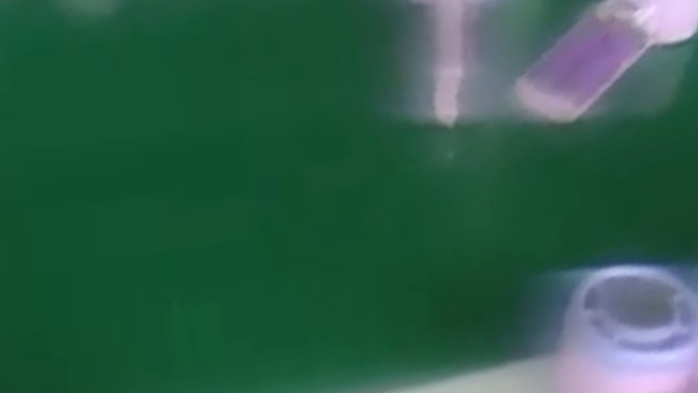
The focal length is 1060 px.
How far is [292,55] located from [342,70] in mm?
42

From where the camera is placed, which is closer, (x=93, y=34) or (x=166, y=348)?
(x=93, y=34)

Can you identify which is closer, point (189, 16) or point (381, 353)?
point (189, 16)

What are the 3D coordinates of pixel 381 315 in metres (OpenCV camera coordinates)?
(0.028, 0.102, 0.907)

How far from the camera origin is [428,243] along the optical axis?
0.89 metres

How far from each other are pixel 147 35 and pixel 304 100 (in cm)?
13.4

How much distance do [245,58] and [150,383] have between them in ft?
0.92

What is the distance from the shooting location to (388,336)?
35.72 inches

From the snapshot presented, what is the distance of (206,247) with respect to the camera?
884 millimetres

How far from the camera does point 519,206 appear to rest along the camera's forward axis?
0.85 metres

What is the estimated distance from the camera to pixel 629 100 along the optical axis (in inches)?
28.86

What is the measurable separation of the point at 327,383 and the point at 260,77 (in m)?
0.27

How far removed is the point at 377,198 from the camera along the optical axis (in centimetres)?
89.0

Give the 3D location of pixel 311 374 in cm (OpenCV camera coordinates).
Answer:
(-3.3, 15.5, 91.8)

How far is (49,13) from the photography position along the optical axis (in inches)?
30.99

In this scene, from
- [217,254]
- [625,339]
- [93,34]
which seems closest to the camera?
[625,339]

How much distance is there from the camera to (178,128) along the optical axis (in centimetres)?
84.9

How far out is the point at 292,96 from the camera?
0.86 metres

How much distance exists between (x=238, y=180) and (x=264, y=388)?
0.18 meters

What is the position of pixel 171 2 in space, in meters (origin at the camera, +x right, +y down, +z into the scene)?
(-0.129, -0.141, 0.792)

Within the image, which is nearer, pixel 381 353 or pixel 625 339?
pixel 625 339

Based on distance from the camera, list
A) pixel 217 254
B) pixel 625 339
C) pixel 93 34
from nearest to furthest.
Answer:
1. pixel 625 339
2. pixel 93 34
3. pixel 217 254

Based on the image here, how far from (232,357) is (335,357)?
88 millimetres
